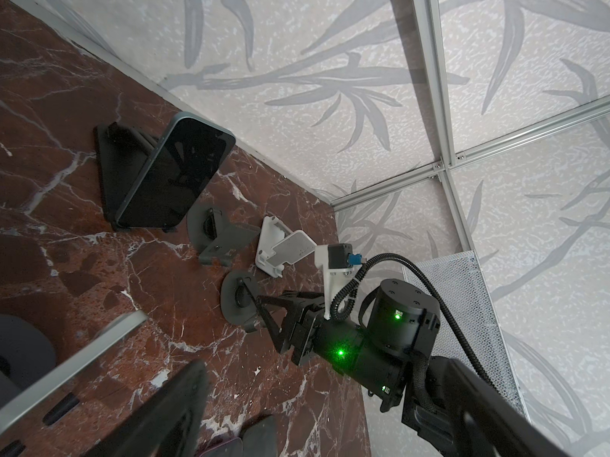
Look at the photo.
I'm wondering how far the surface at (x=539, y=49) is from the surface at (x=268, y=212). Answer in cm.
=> Close to 59.2 centimeters.
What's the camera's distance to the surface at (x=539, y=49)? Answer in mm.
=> 435 millimeters, roughly.
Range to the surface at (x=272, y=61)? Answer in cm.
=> 42.3 centimeters, roughly.
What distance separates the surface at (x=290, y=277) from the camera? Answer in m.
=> That's 0.572 meters.
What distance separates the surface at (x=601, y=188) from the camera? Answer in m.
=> Approximately 0.549 meters.
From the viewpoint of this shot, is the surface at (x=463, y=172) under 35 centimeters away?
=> Nope.
